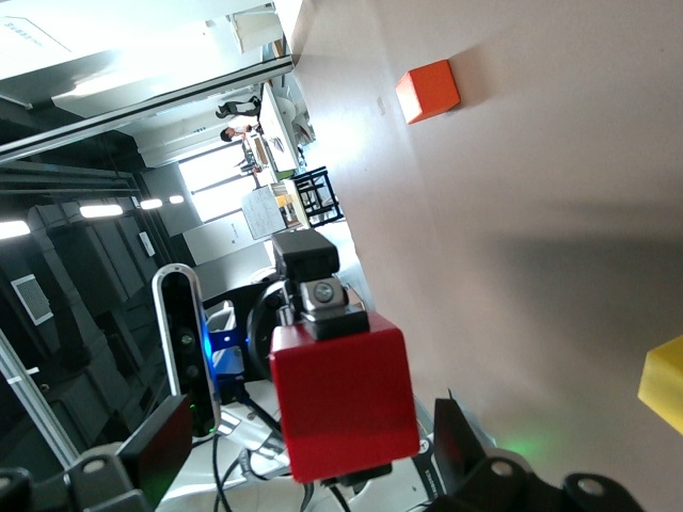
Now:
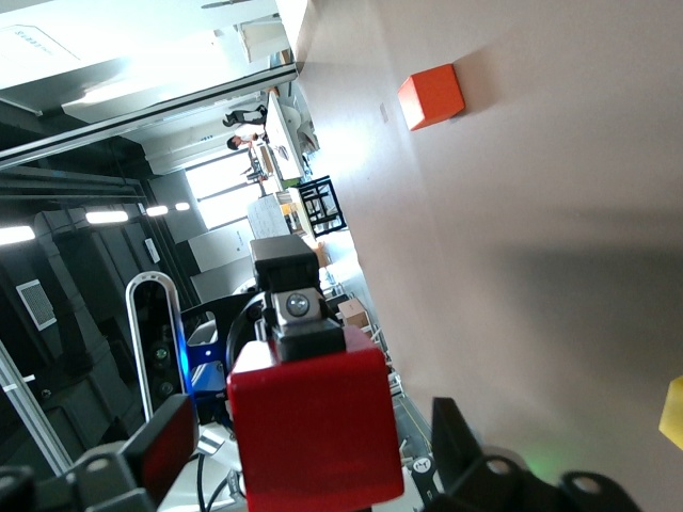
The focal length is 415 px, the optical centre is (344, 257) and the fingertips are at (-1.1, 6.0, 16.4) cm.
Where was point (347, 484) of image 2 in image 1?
[372, 441]
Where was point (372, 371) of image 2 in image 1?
[394, 348]
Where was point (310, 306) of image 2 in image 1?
[334, 293]
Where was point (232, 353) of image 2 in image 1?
[253, 338]
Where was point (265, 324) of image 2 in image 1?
[292, 310]
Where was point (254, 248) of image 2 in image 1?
[277, 241]
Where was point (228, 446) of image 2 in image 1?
[244, 426]
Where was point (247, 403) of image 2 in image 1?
[286, 375]
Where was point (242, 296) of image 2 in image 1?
[258, 285]
